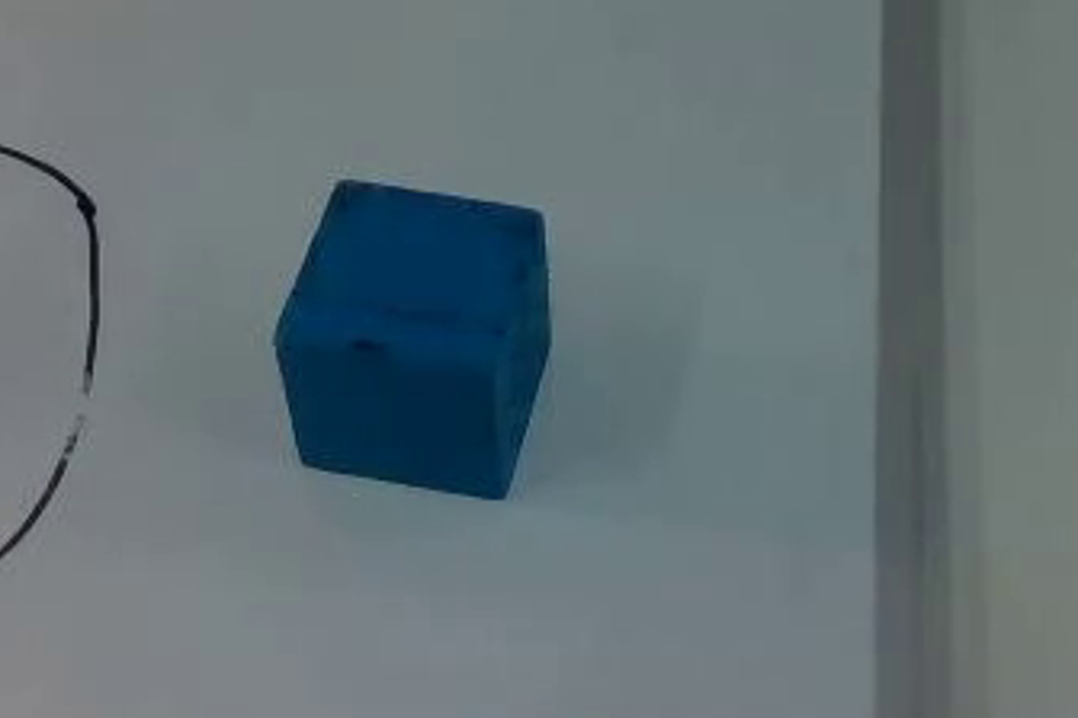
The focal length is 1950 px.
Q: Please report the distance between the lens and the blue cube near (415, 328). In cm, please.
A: 42.6 cm
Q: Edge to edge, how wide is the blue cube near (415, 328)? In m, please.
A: 0.061 m
